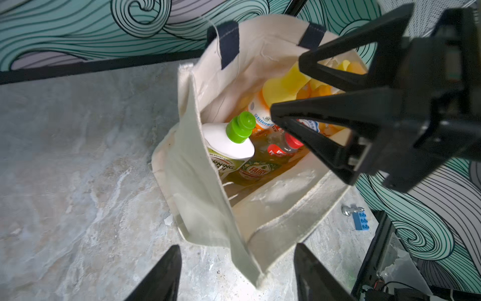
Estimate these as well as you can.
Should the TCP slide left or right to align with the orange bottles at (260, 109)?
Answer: right
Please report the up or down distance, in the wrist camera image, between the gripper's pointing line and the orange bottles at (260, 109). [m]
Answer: up by 0.027
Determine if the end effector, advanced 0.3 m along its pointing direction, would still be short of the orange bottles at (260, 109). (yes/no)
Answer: No
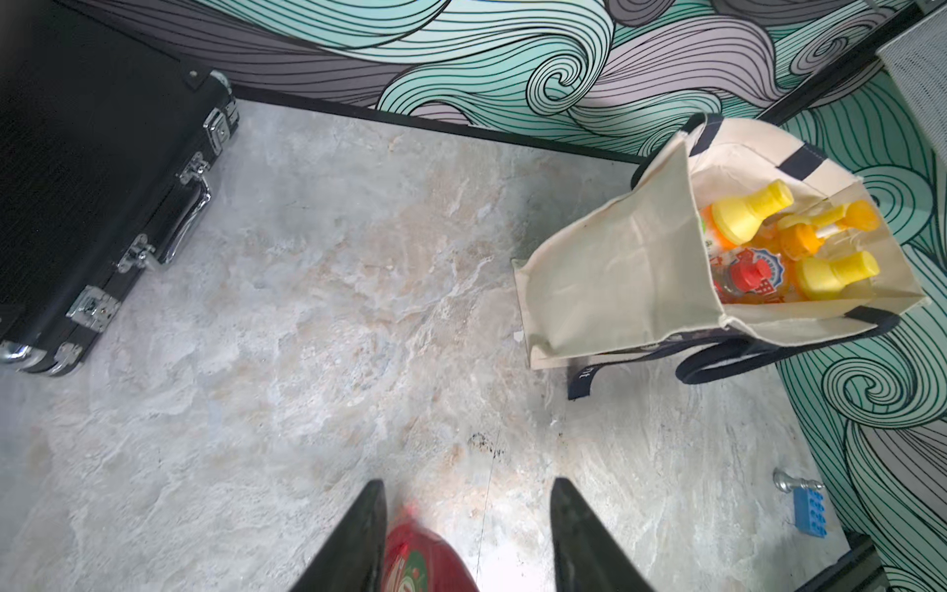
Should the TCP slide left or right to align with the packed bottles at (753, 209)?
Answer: right
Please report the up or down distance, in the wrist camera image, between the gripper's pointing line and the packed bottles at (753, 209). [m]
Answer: up by 0.012
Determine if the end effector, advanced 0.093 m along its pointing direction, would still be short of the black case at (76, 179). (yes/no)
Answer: Yes
